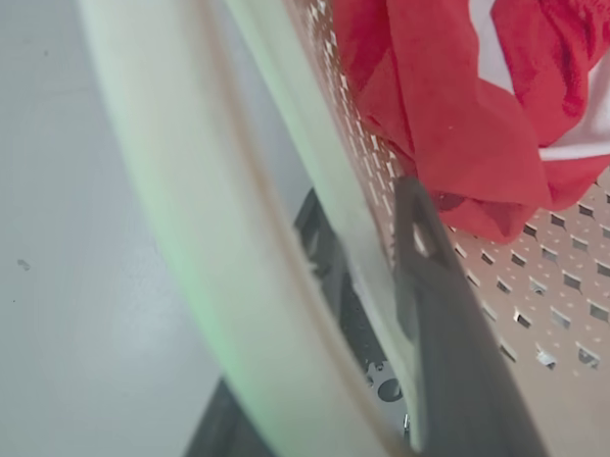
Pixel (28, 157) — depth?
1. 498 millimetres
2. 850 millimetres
1
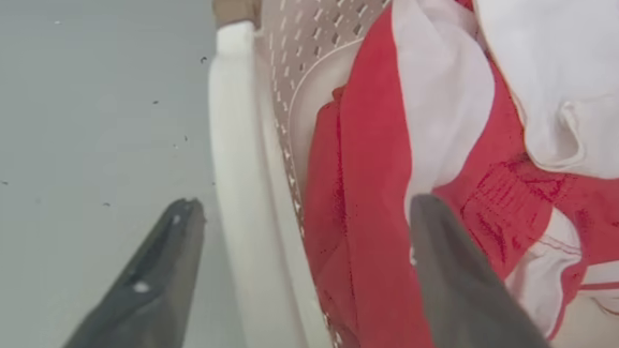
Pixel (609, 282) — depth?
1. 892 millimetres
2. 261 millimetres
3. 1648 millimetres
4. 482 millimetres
2
